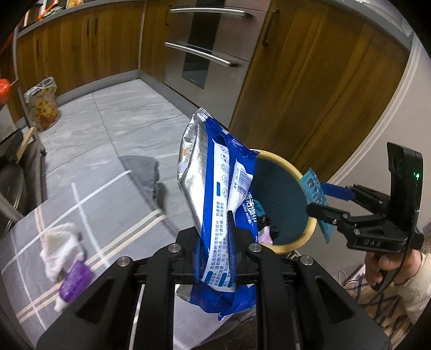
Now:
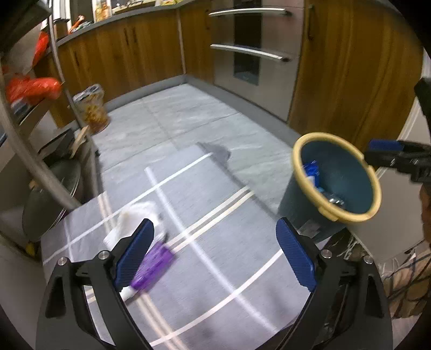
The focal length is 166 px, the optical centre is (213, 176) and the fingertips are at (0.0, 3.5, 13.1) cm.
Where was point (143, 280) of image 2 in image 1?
[70, 295]
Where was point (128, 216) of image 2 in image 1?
[52, 238]
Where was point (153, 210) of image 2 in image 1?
[71, 232]
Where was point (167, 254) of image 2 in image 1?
[86, 271]
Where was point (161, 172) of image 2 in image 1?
[85, 188]
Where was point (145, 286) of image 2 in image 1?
[72, 299]
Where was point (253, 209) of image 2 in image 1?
[162, 233]
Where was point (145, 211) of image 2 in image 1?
[65, 232]
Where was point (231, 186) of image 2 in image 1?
[144, 208]
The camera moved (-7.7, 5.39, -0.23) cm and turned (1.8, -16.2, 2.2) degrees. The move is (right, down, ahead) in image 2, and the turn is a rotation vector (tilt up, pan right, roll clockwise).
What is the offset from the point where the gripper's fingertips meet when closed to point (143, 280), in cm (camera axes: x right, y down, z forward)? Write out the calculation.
Match in image 1: (70, 295)
Lens distortion: too large to triangulate
Estimated depth ≈ 19.1 cm
Right of the camera ≈ -10.2 cm
Down from the camera ≈ 15.2 cm
From the fingertips = (right, down, depth) - fingertips = (-10.2, 15.2, 19.1) - (0.0, 3.5, 13.1) = (-10.2, 11.7, 6.0) cm
Between the fingers? no
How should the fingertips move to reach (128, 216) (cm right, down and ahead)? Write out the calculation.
Match in image 1: (52, 238)
Lens distortion: too large to triangulate
Estimated depth ≈ 21.4 cm
Right of the camera ≈ -12.4 cm
Down from the camera ≈ 5.9 cm
From the fingertips = (right, down, depth) - fingertips = (-12.4, 5.9, 21.4) - (0.0, 3.5, 13.1) = (-12.4, 2.4, 8.3) cm
Between the fingers? no
